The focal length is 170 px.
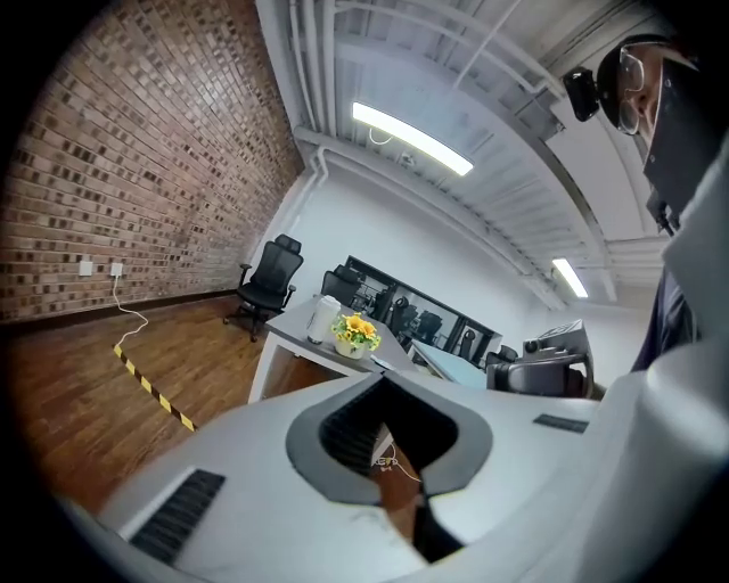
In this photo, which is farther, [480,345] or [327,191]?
[480,345]

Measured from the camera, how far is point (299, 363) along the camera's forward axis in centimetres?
161.2

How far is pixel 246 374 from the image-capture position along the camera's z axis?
1.057m

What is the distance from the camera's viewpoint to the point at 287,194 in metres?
2.374

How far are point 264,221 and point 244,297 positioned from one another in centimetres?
134.9

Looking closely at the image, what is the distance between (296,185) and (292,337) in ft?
8.998

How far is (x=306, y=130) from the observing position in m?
1.639

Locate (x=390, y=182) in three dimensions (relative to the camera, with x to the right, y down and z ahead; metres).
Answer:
(0.134, -1.368, 2.125)

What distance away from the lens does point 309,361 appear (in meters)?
1.754

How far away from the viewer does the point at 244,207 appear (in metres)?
1.630

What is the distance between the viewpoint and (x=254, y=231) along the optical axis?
205.8 centimetres

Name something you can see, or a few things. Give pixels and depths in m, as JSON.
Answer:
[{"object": "cup", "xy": [327, 318], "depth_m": 0.668}]

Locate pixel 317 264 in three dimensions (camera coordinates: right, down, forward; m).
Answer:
(-0.950, -0.285, 2.489)

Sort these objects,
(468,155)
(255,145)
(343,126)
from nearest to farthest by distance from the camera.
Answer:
(255,145) → (468,155) → (343,126)

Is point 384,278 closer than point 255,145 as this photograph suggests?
No

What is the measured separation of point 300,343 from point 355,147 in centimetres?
232.6

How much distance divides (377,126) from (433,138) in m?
0.516

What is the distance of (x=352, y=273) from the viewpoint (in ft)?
7.787
